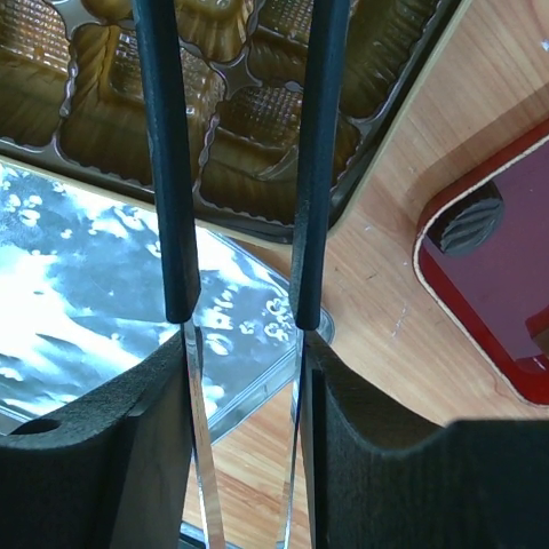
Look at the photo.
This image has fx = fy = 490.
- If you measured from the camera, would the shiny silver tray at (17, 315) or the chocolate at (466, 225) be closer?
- The chocolate.
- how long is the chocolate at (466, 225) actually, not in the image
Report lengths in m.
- 0.03 m.
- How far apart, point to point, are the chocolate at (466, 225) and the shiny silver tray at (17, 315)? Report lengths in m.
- 0.22 m.
